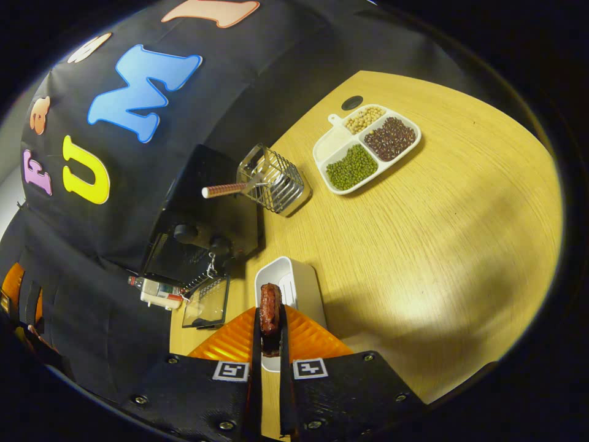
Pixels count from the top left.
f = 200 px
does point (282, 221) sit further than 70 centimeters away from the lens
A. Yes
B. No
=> B
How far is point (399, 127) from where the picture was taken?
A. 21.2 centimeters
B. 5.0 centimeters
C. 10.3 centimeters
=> A
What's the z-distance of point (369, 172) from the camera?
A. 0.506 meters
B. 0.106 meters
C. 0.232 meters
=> C
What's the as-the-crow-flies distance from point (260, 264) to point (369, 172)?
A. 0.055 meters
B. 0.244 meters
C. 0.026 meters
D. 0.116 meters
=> B
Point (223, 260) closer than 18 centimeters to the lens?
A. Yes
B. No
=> B
